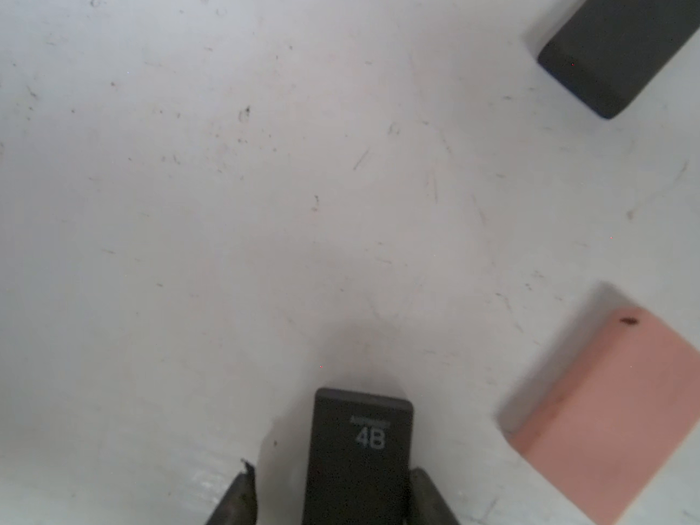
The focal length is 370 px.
1. What's the z-distance of the salmon eraser at column 638, row 388 from the camera? (in inches)
3.3
2. Taking depth into account, what's the distance between the black eraser at column 357, row 483 and the salmon eraser at column 638, row 388? (in inches)
2.7
3. From where this photo was taken, how far away is the black eraser at column 357, row 483? (in inches)
3.6
4. Guess the length of the salmon eraser at column 638, row 388. (in inches)
1.7
